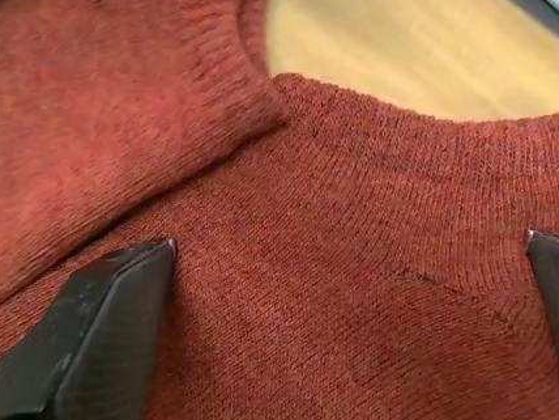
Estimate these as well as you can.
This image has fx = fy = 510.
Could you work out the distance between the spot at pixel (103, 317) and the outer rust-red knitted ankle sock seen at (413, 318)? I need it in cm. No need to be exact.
6 centimeters or so.
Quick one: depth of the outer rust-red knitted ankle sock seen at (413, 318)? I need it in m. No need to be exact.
It's about 0.10 meters away.
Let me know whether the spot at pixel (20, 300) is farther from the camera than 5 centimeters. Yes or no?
Yes.
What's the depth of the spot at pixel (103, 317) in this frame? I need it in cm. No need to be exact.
7 centimeters, roughly.
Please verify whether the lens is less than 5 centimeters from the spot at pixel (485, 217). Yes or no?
No.
